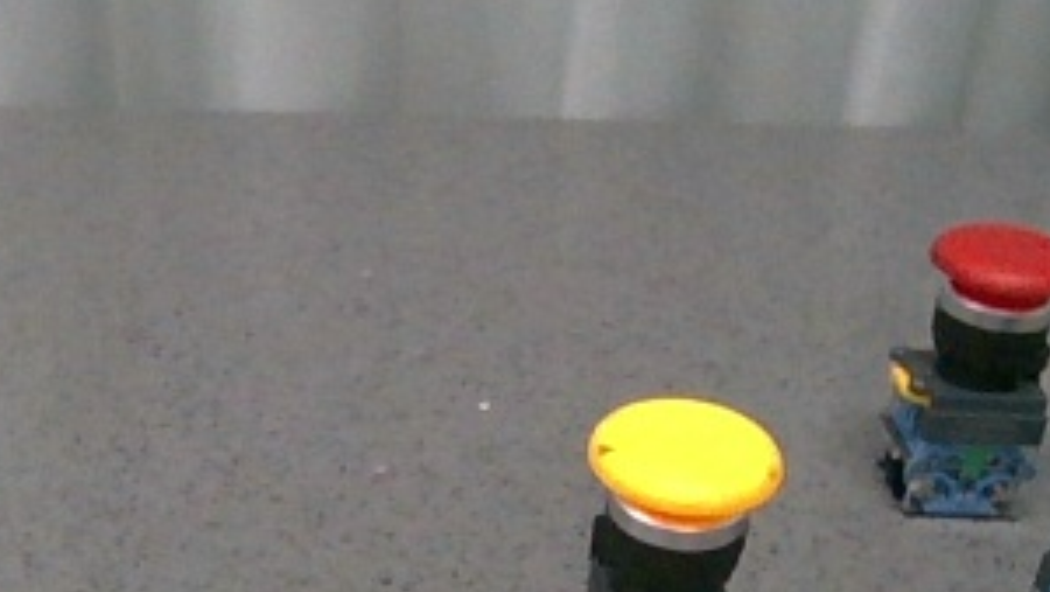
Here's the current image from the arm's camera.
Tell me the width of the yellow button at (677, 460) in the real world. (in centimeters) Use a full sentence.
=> Edge to edge, the yellow button at (677, 460) spans 3.8 cm.
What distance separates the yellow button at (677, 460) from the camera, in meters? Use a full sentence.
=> From where the picture was taken, the yellow button at (677, 460) is about 0.274 m away.
